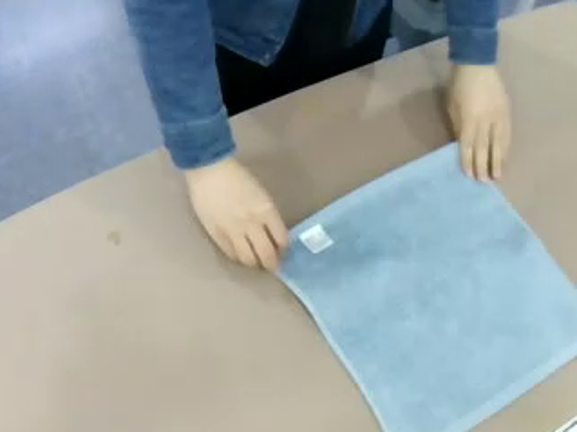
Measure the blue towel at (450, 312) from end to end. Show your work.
Real span ≈ 34.3 cm
Opposite edges: (368, 184), (508, 402)
Span in pixels = √((508 - 368)² + (402 - 184)²) = 259 px
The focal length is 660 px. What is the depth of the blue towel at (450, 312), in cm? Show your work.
Depth = focal length × real span / span in pixels = 660 × 34.3 / 259 = 87.4 cm
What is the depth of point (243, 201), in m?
0.747
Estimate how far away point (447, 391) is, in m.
0.786
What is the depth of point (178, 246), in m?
0.823
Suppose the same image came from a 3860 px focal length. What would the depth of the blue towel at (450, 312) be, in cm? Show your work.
Depth = focal length × real span / span in pixels = 3860 × 34.3 / 259 = 511.2 cm
